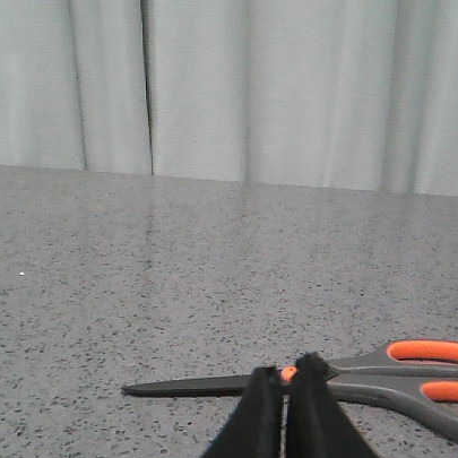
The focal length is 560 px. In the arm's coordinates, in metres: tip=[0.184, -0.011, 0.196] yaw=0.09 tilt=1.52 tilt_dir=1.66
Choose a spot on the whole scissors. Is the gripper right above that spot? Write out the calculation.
Whole scissors: at (444, 354)
Going straight down, the gripper lands: below the picture
Offset right in the picture ≈ 0.098 m
Offset up in the picture ≈ 0.168 m
Picture right, in the arm's axes = (cos(yaw), sin(yaw)) = (cos(0.09), sin(0.09)) = (0.996, 0.090)
Picture up, in the arm's axes = (-sin(yaw), cos(yaw)) = (-0.090, 0.996)
Move = offset right * picture right + offset up * picture up = 0.098 * (0.996, 0.090) + 0.168 * (-0.090, 0.996) = (0.082, 0.176) m
New position = tip + move = (0.184, -0.011) + (0.082, 0.176) = (0.266, 0.165) m
Length of the move = sqrt(0.082^2 + 0.176^2) = 0.194 m
Lined up (within 0.02 m)? 0.194 >= 0.02, so no
